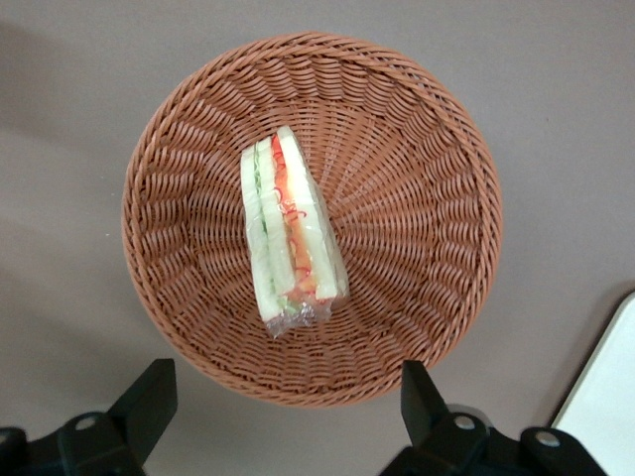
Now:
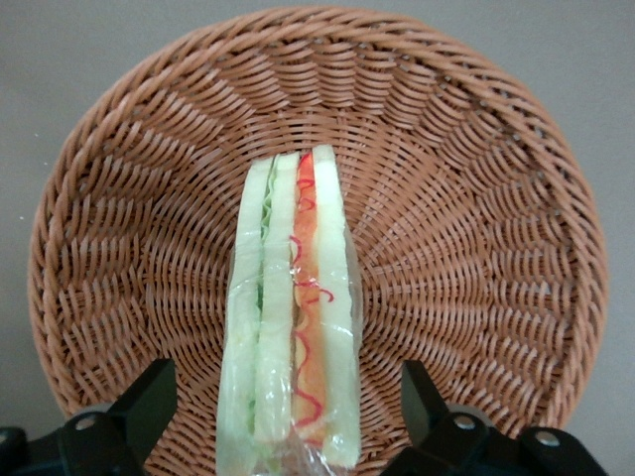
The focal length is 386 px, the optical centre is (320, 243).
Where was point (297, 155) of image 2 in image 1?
[269, 138]
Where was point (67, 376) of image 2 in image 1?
[167, 319]
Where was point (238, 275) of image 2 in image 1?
[249, 218]
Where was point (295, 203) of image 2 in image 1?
[273, 168]
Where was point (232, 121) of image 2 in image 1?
[222, 129]
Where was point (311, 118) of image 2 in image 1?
[272, 111]
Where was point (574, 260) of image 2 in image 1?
[465, 152]
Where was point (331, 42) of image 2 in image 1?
[266, 60]
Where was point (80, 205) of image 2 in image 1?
[145, 209]
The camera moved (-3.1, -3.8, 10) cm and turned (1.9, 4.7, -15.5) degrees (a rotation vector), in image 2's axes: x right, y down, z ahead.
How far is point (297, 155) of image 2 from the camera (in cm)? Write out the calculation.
Same point in image 1: (269, 138)
Lens distortion: small
Without the rotation = (269, 138) rotated by (-1.9, -4.7, 15.5) degrees = (266, 136)
Parallax in x = 266 - 297 = -31 px
Pixels from centre = 266 - 320 = -54 px
Depth = (focal length * move right - pixels from centre * move ahead) / parallax = (386 * (-3.1) - (-54) * 10) / (-31) = (-1196.6 - (-540)) / (-31) = -656.6 / (-31) = 21.2 cm
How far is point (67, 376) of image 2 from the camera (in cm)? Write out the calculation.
Same point in image 1: (167, 319)
Lens distortion: small
Without the rotation = (167, 319) rotated by (-1.9, -4.7, 15.5) degrees = (111, 285)
Parallax in y = 285 - 376 = -91 px
Pixels from centre = 285 - 243 = 42 px
Depth = (focal length * move down - pixels from centre * move ahead) / parallax = (386 * (-3.8) - 42 * 10) / (-91) = (-1466.8 - 420) / (-91) = -1886.8 / (-91) = 20.7 cm
